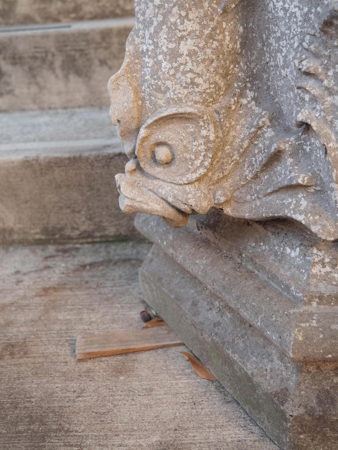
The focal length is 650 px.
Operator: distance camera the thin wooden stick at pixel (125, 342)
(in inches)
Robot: roughly 46.2 in
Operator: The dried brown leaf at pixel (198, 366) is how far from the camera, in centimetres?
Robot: roughly 111.3 cm
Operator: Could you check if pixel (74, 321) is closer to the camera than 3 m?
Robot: yes
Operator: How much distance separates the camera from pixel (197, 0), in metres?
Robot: roughly 0.918 m
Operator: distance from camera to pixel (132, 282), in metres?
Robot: roughly 1.375 m
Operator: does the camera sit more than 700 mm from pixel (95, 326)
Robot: yes
